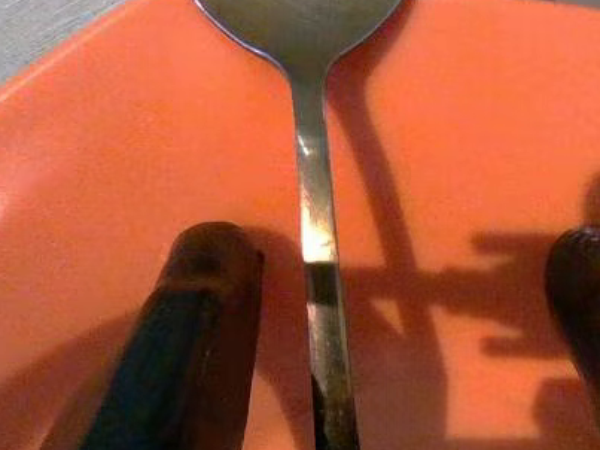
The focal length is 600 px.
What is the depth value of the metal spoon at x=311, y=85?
about 3.7in
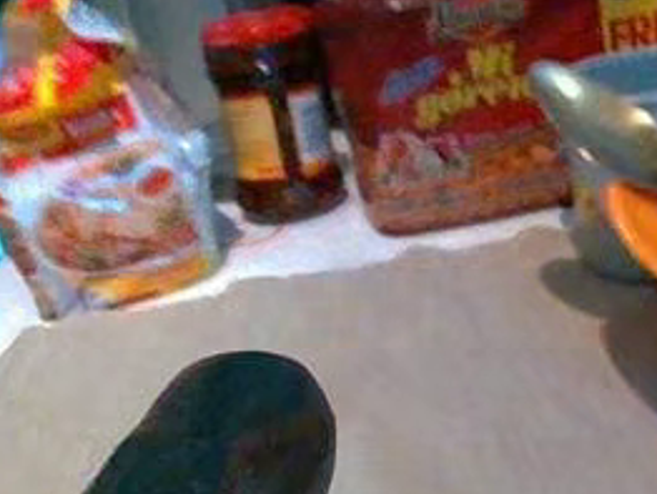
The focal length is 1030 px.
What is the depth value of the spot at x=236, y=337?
about 17.4in
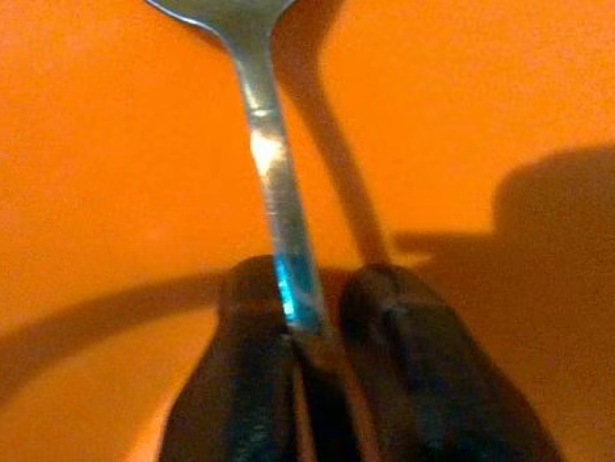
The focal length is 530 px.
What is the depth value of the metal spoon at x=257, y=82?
about 3.7in
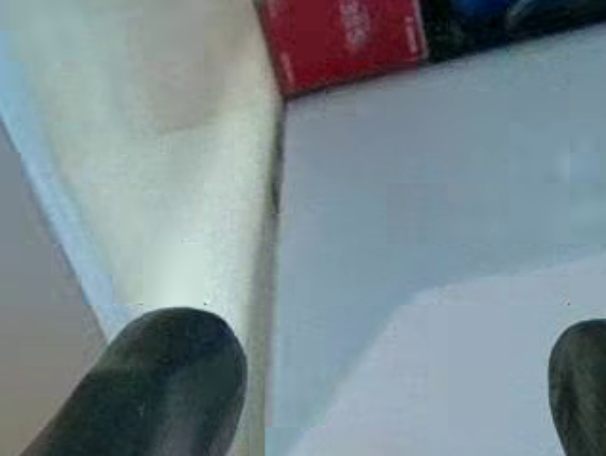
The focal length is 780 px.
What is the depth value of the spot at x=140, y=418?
about 2.8in
